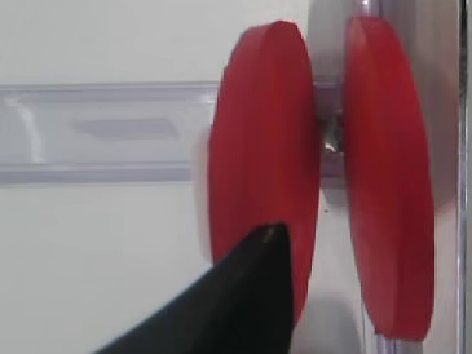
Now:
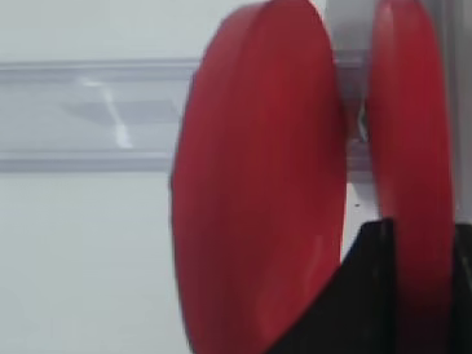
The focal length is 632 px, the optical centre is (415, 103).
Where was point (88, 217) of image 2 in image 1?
[82, 226]
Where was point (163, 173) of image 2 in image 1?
[156, 184]
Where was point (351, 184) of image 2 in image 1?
[322, 190]
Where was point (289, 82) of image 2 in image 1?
[283, 84]
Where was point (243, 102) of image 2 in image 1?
[257, 87]
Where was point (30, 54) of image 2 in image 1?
[47, 78]
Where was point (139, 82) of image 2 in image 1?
[141, 102]
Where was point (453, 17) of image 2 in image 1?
[408, 48]
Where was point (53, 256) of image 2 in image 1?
[45, 265]
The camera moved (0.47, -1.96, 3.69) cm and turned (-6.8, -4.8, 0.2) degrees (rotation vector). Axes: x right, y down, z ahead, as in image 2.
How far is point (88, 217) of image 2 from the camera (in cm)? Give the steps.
Match in image 1: (82, 226)
Lens distortion: small
Without the rotation = (82, 226) rotated by (6.8, 4.8, -0.2) degrees = (152, 147)
Disparity in y = 147 − 217 = -70 px
Pixels from centre = 147 − 103 = 44 px
Depth = (focal length × move down − pixels from centre × move ahead) / disparity = (632 × (-1.96) − 44 × 3.69) / (-70) = (-1238.72 − 162.36) / (-70) = -1401.08 / (-70) = 20.0 cm
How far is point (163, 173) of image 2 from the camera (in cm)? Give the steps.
Match in image 1: (156, 184)
Lens distortion: small
Without the rotation = (156, 184) rotated by (6.8, 4.8, -0.2) degrees = (218, 108)
Disparity in y = 108 − 173 = -65 px
Pixels from centre = 108 − 103 = 5 px
Depth = (focal length × move down − pixels from centre × move ahead) / disparity = (632 × (-1.96) − 5 × 3.69) / (-65) = (-1238.72 − 18.45) / (-65) = -1257.17 / (-65) = 19.3 cm
